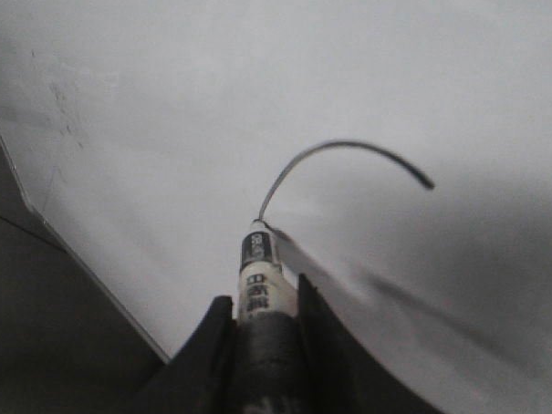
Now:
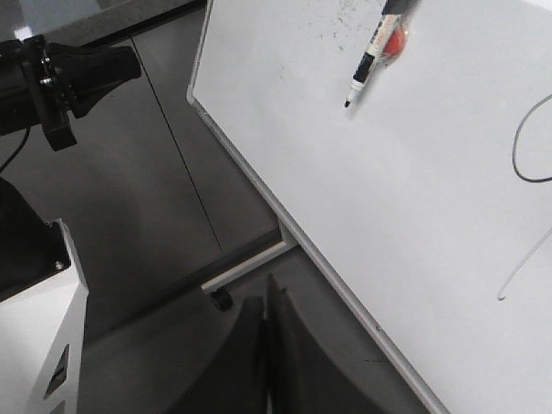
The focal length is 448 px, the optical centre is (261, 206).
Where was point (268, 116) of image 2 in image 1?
[79, 223]
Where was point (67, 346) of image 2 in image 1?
out of view
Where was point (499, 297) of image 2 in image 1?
out of view
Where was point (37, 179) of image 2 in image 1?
out of view
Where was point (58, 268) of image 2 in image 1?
out of view
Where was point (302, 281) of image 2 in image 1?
hidden
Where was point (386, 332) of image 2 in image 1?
out of view
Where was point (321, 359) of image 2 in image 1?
on the gripper
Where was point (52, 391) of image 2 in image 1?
out of view
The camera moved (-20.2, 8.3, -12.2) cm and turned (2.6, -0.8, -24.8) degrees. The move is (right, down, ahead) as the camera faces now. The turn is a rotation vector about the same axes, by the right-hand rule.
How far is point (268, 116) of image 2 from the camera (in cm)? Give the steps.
In image 1: (79, 223)
Lens distortion: small
Without the rotation = (79, 223) rotated by (-2.6, 0.8, 24.8) degrees = (92, 166)
Parallax in x = 92 - 268 = -176 px
Pixels from centre = 92 - 261 = -169 px
Depth = (focal length * move right - pixels from centre * move ahead) / parallax = (448 * (-20.2) - (-169) * (-12.2)) / (-176) = (-9049.6 - 2061.8) / (-176) = -11111.4 / (-176) = 63.1 cm
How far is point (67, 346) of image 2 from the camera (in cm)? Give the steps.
In image 1: out of view, so can't triangulate
Estimated depth ~ 49.2 cm
